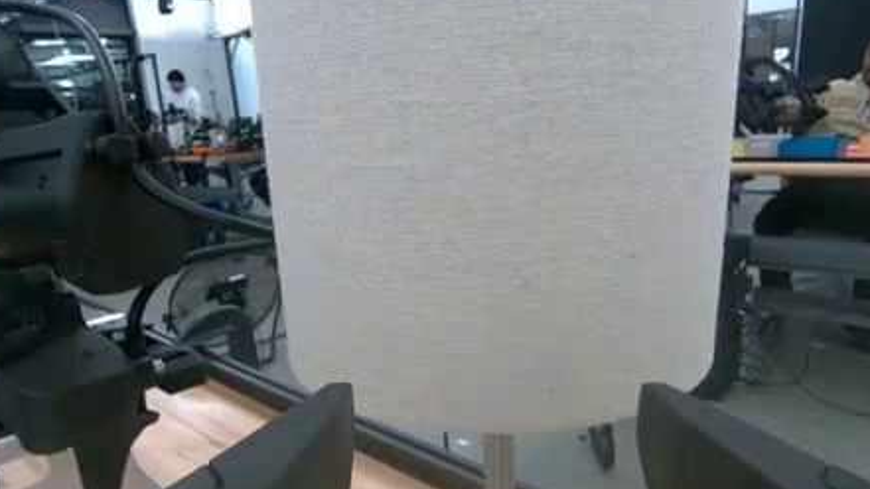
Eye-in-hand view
Find: distance between gripper tips and the lamp located at [500, 77].
0.100 metres

